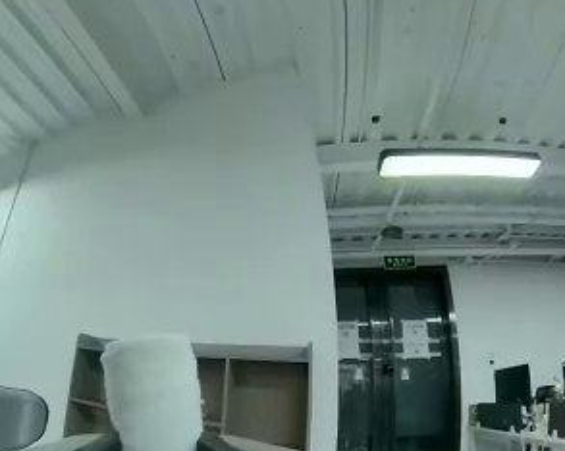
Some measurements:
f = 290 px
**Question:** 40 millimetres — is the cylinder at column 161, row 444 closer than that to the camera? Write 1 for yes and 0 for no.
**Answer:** 0

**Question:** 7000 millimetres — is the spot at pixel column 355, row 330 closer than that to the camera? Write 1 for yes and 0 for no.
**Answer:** 1

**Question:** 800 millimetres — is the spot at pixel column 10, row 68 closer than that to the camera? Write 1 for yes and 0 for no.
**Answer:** 0

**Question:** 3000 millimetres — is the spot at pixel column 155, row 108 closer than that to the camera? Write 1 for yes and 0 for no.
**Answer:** 1

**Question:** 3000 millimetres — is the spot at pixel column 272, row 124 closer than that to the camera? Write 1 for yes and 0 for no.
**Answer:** 1

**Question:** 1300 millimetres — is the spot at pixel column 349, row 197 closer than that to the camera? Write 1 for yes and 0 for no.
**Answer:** 0

